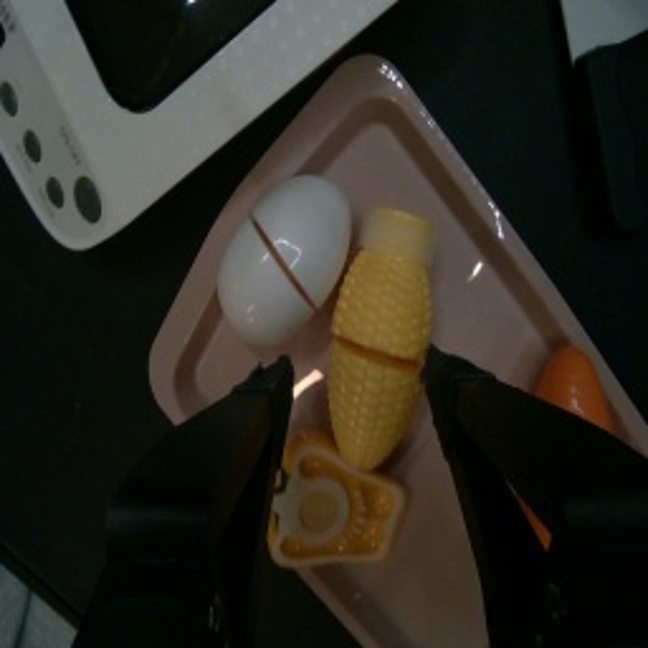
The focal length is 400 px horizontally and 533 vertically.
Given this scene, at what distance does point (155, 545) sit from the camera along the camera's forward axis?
5.9 cm

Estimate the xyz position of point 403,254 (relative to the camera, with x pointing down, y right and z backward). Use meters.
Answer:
(-0.021, 0.032, -0.162)

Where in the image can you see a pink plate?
(482, 216)

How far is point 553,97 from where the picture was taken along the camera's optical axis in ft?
0.567

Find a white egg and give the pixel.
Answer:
(299, 236)

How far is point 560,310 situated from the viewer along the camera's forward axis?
17.9 cm

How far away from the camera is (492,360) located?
0.189 meters

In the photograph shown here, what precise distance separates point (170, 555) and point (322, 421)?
0.455ft

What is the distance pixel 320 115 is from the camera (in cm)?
17.0

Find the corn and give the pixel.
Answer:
(383,317)

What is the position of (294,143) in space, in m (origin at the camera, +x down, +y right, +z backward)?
(-0.058, -0.013, -0.172)

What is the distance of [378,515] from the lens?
19.0cm

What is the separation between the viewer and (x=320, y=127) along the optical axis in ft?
0.559

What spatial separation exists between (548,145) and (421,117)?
5.9 centimetres

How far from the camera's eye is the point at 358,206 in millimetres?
182
